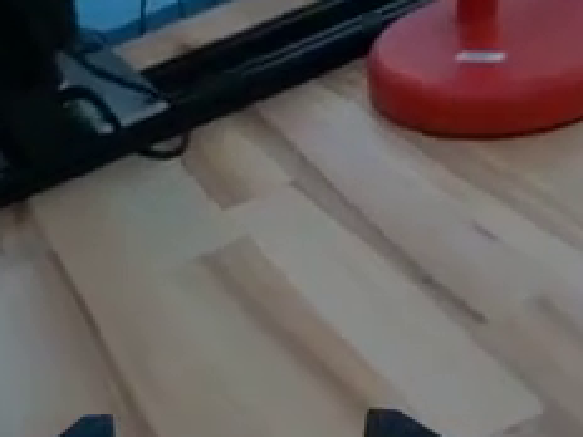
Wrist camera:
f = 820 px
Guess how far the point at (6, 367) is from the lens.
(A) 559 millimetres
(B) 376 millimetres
B
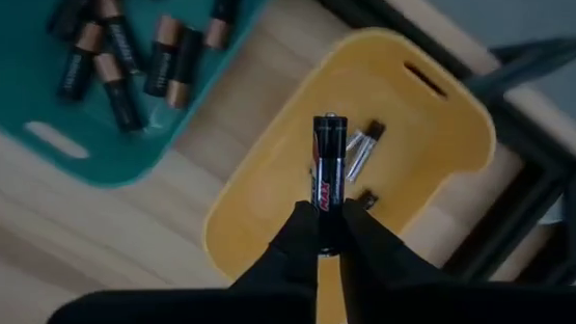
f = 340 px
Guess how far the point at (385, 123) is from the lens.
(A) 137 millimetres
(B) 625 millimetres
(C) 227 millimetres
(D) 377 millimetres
C
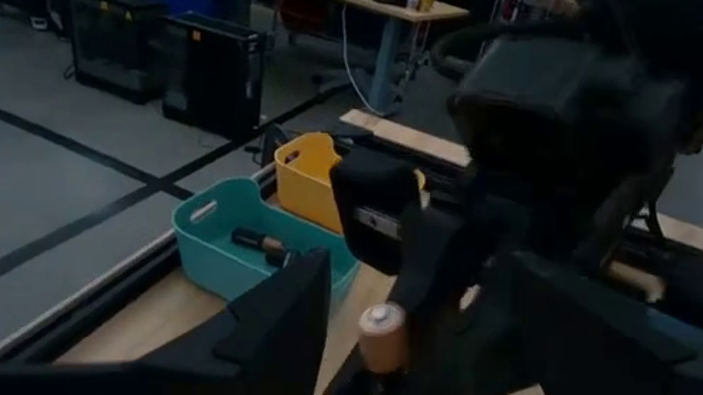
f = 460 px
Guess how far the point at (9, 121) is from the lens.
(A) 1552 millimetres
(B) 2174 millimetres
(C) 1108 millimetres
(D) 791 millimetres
B
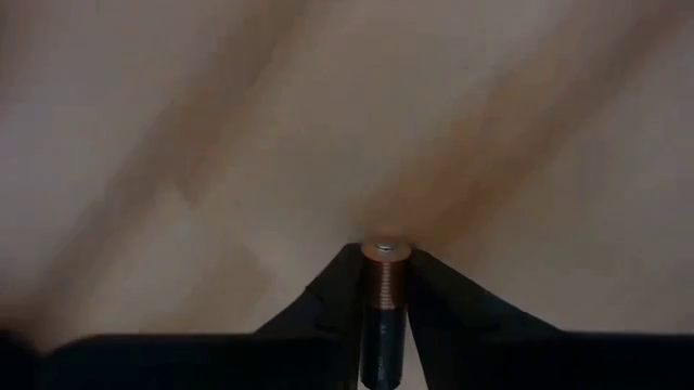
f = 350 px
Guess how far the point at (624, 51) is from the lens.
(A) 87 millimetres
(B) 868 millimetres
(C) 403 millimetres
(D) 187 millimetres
A
